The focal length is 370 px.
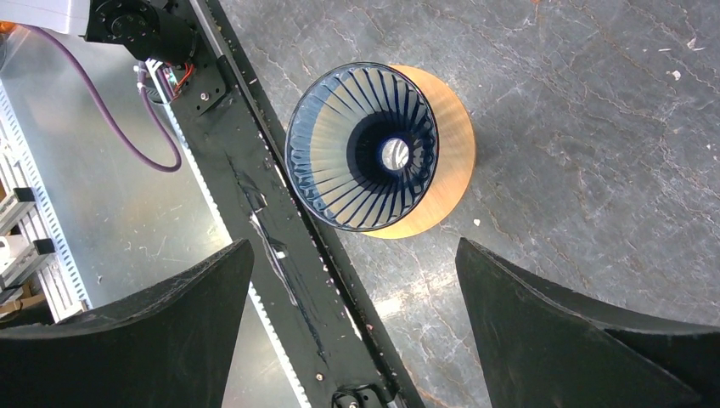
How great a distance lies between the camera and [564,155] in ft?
1.114

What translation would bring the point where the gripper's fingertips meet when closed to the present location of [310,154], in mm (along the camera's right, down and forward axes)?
(-30, -51, 91)

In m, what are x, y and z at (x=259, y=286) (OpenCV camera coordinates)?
(-0.132, 0.109, 0.488)

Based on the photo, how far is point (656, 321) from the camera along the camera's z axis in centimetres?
7.2

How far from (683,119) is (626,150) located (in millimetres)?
45

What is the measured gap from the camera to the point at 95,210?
2.025 feet

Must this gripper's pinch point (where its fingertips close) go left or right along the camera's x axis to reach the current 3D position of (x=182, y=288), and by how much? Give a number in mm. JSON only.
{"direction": "left", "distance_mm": 43}

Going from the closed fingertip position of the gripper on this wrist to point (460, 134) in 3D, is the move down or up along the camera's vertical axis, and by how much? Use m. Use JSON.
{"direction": "up", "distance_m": 0.063}

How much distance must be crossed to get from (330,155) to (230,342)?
156 millimetres

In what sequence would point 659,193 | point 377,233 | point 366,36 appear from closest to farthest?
point 377,233 < point 659,193 < point 366,36

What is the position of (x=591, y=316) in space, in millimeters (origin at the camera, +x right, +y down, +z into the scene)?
(47, 22, 73)

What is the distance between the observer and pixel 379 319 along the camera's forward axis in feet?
1.426

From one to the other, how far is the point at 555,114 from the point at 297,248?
0.321m

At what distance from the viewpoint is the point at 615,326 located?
63mm

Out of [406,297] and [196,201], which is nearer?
[406,297]

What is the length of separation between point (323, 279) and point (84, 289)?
1.596ft

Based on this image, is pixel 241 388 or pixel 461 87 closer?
pixel 461 87

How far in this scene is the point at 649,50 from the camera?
308 millimetres

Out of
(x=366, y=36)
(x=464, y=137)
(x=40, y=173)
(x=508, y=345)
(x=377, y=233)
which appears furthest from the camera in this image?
(x=40, y=173)

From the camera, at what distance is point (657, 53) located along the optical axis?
1.004 feet

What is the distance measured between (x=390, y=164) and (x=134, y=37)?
0.344 m

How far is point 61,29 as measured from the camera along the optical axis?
1.187 feet

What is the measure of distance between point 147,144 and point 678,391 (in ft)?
2.085

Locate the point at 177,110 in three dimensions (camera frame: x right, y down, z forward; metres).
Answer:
(-0.260, -0.135, 0.522)

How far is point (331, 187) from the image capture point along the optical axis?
24.6 centimetres

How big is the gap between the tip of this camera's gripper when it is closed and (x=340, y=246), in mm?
300

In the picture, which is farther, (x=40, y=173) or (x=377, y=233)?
(x=40, y=173)
